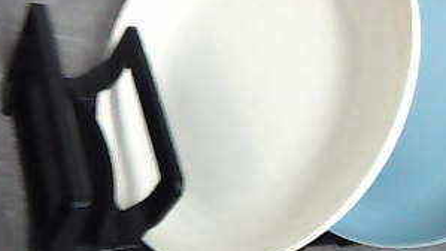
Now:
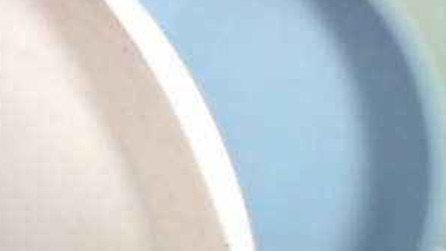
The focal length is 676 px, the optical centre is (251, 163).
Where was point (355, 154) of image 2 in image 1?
out of view
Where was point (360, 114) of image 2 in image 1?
out of view
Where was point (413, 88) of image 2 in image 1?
out of view
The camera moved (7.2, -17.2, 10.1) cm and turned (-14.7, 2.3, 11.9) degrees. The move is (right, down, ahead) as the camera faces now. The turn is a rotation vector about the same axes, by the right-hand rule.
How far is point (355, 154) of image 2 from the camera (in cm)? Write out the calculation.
In image 1: out of view, so can't triangulate
Depth: about 26.8 cm
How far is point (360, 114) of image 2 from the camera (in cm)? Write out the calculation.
In image 1: out of view, so can't triangulate
Depth: about 26.6 cm
